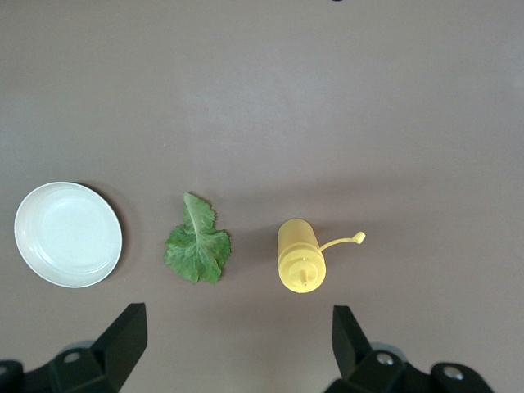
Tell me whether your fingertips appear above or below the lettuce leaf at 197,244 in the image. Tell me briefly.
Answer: The fingertips appear below the lettuce leaf at 197,244 in the image.
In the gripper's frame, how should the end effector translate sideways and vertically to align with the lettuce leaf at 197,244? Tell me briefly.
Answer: Move 10.4 centimetres left and 7.0 centimetres down.
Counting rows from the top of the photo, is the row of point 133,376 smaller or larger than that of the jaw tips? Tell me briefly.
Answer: The row number is larger for point 133,376.
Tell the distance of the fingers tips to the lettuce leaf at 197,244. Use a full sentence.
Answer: The lettuce leaf at 197,244 is located 41.7 centimetres from the end effector's fingertips.
